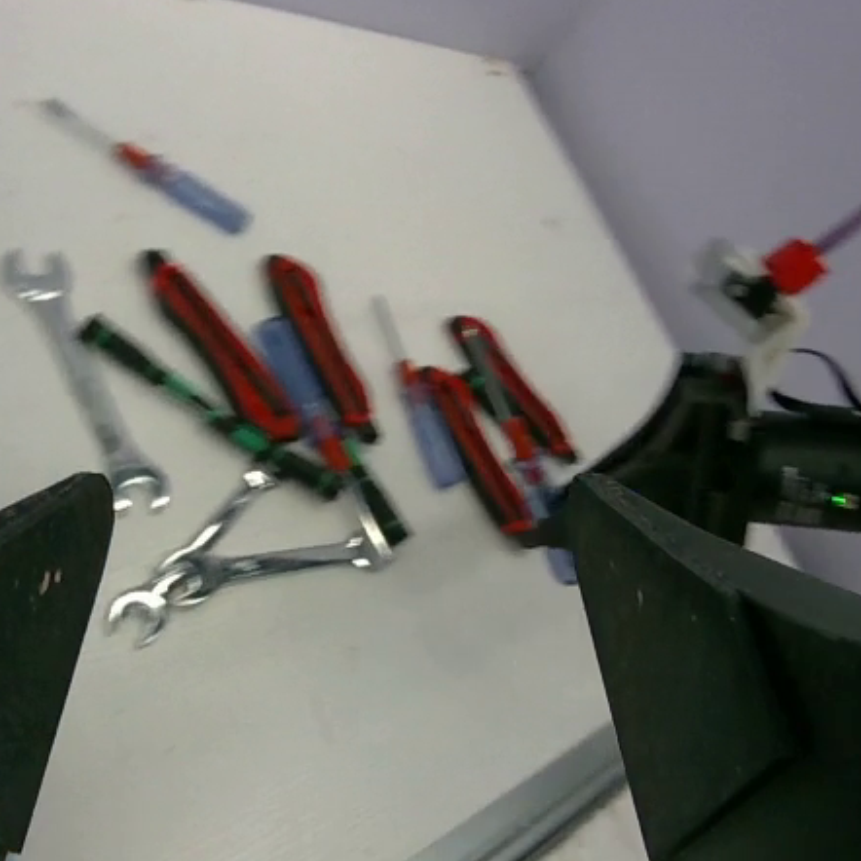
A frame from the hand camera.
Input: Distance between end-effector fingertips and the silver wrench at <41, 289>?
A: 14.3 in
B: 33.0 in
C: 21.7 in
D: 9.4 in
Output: A
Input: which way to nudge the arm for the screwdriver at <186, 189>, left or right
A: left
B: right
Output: A
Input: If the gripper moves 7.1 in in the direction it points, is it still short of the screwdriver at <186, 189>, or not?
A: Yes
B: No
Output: A
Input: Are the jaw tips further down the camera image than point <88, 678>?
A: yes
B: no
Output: B
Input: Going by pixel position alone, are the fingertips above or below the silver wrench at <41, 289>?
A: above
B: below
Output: B
